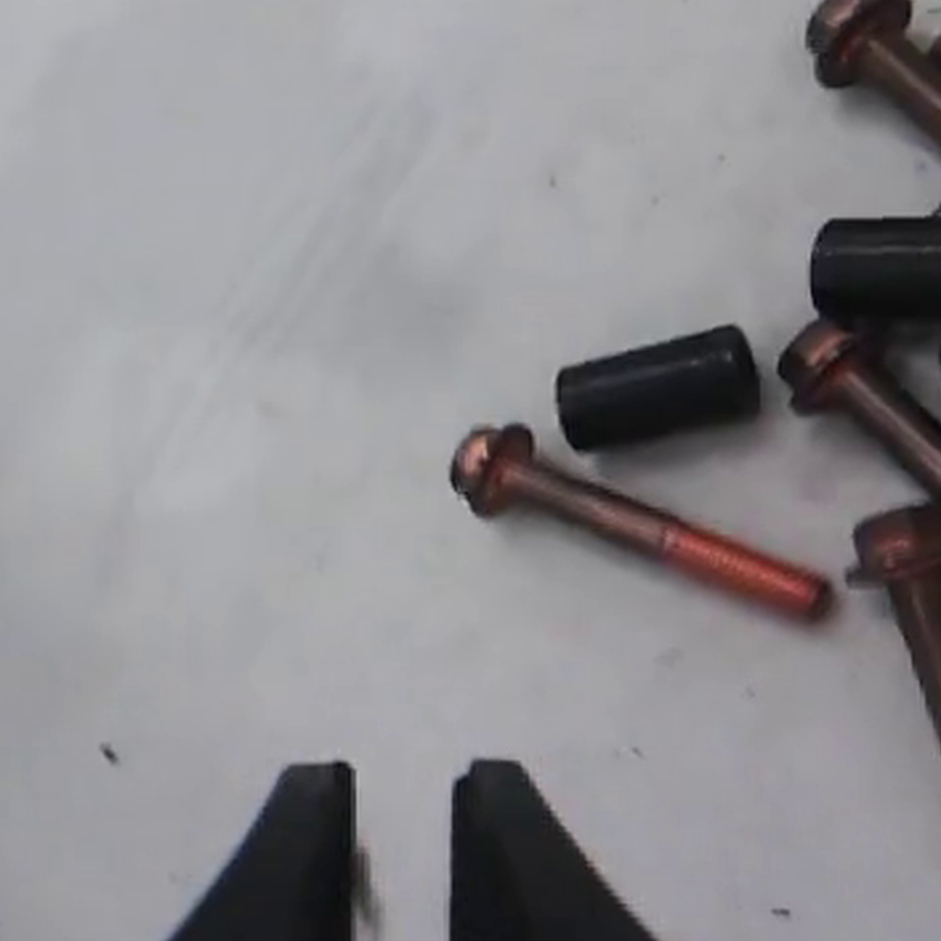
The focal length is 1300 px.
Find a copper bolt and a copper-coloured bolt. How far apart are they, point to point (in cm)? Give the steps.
Copper bolt: pixel (907, 548), depth ≈ 22.2 cm
Copper-coloured bolt: pixel (498, 471), depth ≈ 27.4 cm
Gap across the image ≈ 6.6 cm
Depth gap = 27.4 - 22.2 = 5.2 cm
Distance = √(gap across the image² + depth gap²) = √(6.6² + 5.2²) = 8.4 cm
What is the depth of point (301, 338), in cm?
32.0
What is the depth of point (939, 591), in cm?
22.1
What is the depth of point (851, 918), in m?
0.220
